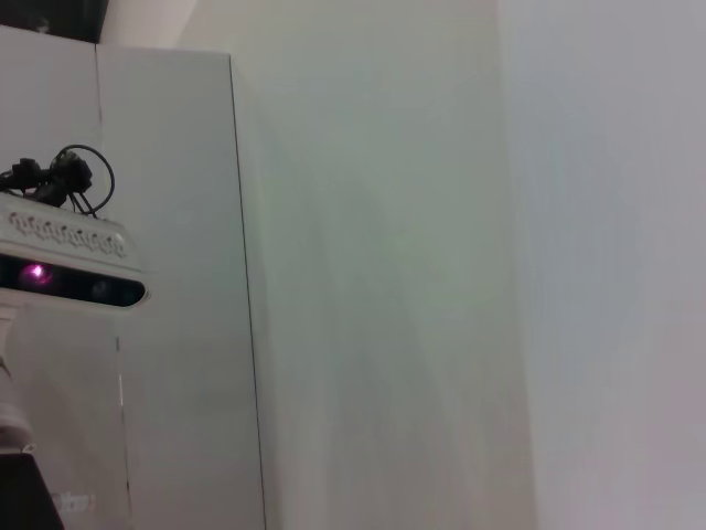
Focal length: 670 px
Tell me which of point (351, 364) and point (624, 317) sits nearer to the lens. Format: JSON Answer: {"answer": "point (624, 317)"}
Tell me how far into the scene point (587, 141) sits, measured from the camera. In millimeters, please. Format: JSON Answer: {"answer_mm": 580}
Can you tell how far point (318, 69) is from the camera, in millimeters? Format: JSON Answer: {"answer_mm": 1084}
what depth is point (531, 205) at
In millimeters, please. Format: JSON Answer: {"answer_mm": 649}
Depth difference? point (46, 351) vs. point (683, 117). In millimeters, please. Format: JSON Answer: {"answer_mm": 764}
